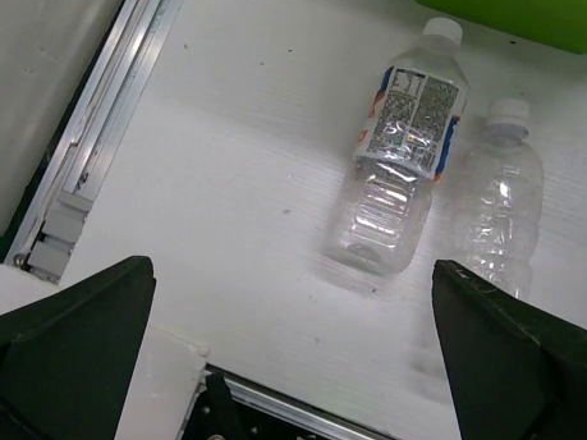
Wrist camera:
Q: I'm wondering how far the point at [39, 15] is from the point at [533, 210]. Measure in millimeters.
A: Best guess: 411 millimeters.
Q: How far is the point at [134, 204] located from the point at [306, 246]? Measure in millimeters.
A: Roughly 146 millimeters in a straight line.
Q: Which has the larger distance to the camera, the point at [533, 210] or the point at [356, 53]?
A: The more distant is the point at [356, 53].
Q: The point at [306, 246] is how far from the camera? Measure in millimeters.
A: Approximately 402 millimeters.
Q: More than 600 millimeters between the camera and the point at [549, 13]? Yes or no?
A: No
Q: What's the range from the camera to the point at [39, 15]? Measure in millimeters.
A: It's about 403 millimeters away.
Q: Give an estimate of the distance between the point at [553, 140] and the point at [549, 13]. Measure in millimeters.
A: Looks like 98 millimeters.
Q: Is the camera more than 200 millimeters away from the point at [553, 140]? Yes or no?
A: Yes
